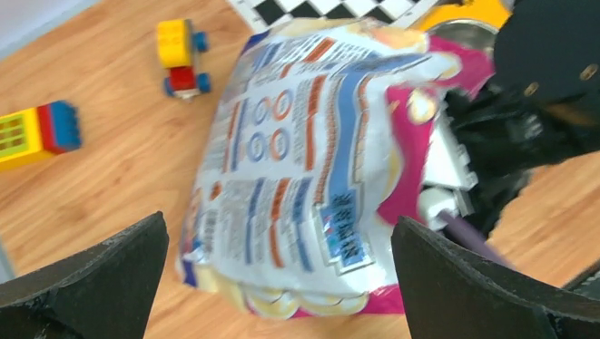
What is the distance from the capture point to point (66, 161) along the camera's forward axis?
53.6 centimetres

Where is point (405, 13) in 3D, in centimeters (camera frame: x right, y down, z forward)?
(15.3, -22.8, 58.2)

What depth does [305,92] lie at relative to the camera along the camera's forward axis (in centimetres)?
29.5

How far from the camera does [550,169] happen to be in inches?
20.81

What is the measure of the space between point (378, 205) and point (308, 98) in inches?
3.93

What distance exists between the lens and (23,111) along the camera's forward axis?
0.518 m

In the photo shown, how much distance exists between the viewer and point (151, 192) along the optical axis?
526 millimetres

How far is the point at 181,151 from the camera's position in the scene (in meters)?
0.539

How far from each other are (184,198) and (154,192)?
4.3 cm

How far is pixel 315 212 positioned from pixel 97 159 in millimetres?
404

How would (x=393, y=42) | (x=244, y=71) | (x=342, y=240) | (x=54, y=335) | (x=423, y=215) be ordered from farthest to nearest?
(x=244, y=71) > (x=393, y=42) > (x=342, y=240) > (x=423, y=215) > (x=54, y=335)

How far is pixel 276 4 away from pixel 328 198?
425 millimetres

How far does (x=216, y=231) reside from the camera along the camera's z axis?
0.350 meters

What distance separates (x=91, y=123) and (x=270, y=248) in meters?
0.399

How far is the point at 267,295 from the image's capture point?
299 millimetres

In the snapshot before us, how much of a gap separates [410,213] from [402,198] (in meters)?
0.010

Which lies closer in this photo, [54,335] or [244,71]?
[54,335]

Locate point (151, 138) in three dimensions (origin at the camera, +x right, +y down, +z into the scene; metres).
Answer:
(-0.210, -0.044, 0.543)

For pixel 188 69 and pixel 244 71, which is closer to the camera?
pixel 244 71

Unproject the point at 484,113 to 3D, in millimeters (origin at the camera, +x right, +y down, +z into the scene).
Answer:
(121, -37, 264)

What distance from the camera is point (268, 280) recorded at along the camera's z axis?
293mm

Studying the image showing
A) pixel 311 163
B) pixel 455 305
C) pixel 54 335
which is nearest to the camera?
pixel 54 335
